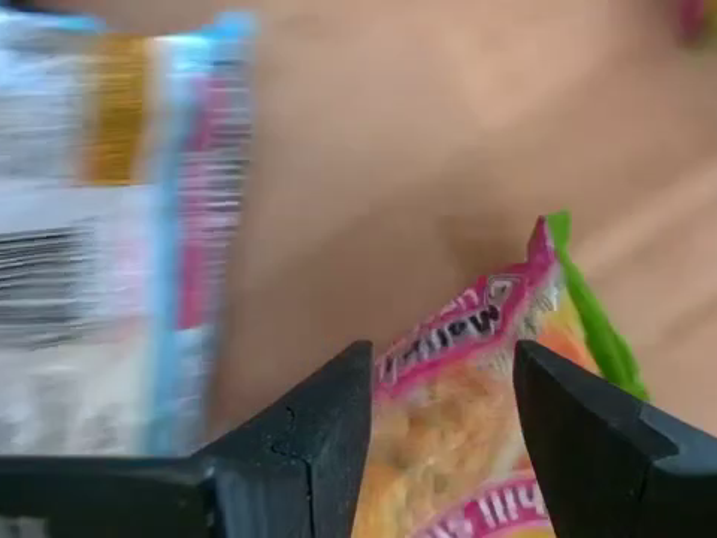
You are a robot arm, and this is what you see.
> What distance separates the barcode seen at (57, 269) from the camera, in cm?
~14.1 centimetres
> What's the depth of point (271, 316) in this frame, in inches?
~5.9 inches
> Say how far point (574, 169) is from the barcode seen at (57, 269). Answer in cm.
~15.4 centimetres
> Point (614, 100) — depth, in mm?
~142 millimetres
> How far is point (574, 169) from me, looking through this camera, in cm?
~14.5 centimetres
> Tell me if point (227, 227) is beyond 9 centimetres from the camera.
Yes
